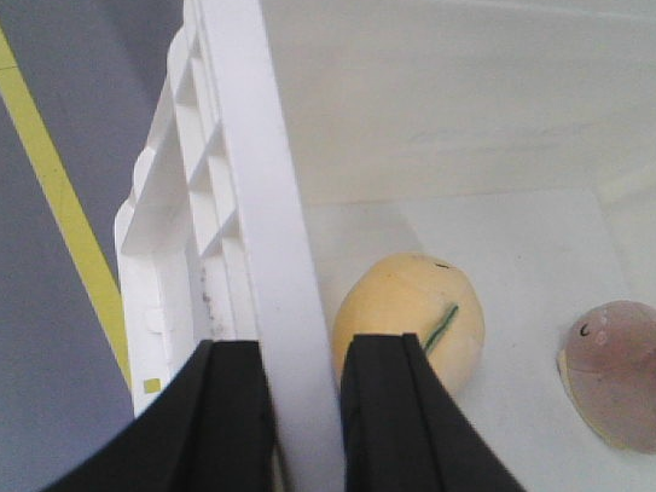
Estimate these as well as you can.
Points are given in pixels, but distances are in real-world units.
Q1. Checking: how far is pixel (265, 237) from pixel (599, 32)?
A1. Estimated: 0.198 m.

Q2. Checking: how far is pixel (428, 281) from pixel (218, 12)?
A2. Estimated: 0.211 m.

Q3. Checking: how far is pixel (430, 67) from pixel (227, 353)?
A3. Estimated: 0.179 m.

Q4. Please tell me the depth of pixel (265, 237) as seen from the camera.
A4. Close to 0.112 m.

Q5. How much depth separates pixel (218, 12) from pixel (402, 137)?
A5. 0.190 m behind.

